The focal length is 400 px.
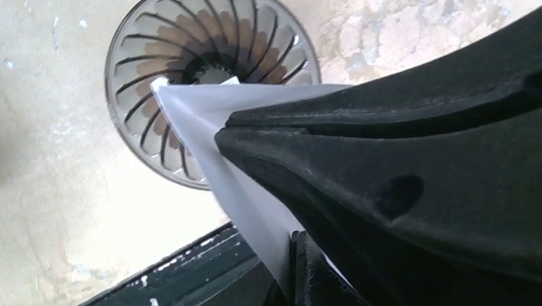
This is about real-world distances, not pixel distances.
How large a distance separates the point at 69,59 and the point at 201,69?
17.9 cm

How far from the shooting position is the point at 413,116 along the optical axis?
0.07 meters

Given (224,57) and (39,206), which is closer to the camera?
(224,57)

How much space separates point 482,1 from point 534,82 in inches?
18.39

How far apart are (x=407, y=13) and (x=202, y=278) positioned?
14.33 inches

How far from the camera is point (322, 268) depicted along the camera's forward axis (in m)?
0.10

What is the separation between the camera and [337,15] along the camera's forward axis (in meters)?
0.41

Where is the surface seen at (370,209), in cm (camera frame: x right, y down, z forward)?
(1.6, 0.9, 6.0)

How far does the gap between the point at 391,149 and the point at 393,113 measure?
1.0cm

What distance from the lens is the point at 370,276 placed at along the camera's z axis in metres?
0.08

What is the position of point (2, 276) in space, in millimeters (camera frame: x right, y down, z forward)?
(-257, 119, 406)

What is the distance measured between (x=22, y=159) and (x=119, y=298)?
16.4 cm

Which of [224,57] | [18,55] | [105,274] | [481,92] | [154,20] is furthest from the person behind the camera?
[105,274]

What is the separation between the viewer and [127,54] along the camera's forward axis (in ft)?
0.69

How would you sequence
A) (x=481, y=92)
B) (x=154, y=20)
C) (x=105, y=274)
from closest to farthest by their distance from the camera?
(x=481, y=92) < (x=154, y=20) < (x=105, y=274)

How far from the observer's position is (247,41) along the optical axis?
0.24m

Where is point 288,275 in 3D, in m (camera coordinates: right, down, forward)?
(0.005, 0.031, 0.100)

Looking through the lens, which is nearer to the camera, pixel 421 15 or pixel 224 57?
pixel 224 57

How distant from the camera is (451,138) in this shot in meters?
0.05

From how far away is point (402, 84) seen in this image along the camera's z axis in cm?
7.6

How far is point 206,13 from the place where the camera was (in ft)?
0.73

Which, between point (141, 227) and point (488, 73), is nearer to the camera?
point (488, 73)

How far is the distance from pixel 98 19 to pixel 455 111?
388 millimetres
